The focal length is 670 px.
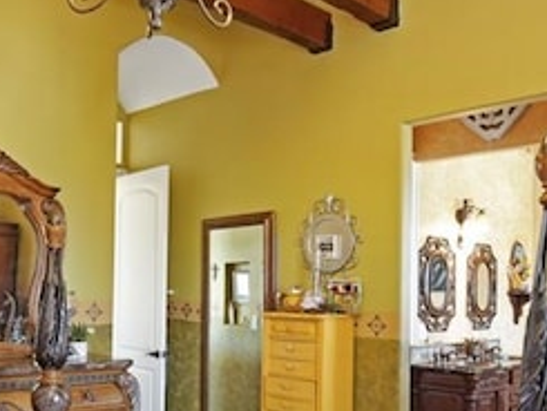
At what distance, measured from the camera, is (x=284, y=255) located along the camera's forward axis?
448cm

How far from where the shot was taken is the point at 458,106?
3.78 metres

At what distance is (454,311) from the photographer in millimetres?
5773

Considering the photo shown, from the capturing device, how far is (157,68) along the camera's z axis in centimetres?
528

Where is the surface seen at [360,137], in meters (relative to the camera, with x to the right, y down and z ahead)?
(0.49, -0.39, 4.18)

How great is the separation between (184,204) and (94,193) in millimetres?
1162

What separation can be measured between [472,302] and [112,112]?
345 cm

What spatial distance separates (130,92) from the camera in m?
5.62

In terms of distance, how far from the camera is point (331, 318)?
3.89m

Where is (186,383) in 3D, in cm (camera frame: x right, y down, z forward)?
(-68, 137, 501)

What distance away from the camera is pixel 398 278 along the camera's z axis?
12.8 feet

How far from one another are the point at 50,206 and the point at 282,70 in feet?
6.01

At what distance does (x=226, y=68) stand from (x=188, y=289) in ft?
5.47

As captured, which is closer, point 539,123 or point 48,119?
point 48,119

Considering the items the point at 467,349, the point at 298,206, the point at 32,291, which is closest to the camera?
the point at 32,291

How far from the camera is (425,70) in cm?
394

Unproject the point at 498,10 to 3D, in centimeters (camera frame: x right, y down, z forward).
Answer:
(110, -96, 372)

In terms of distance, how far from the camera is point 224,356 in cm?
481

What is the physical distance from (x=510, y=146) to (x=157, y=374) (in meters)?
2.93

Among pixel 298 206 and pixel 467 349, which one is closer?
pixel 298 206

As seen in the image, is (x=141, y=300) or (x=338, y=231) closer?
(x=338, y=231)

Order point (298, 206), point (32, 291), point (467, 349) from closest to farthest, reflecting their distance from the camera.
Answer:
1. point (32, 291)
2. point (298, 206)
3. point (467, 349)

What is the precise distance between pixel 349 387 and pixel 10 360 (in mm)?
1972
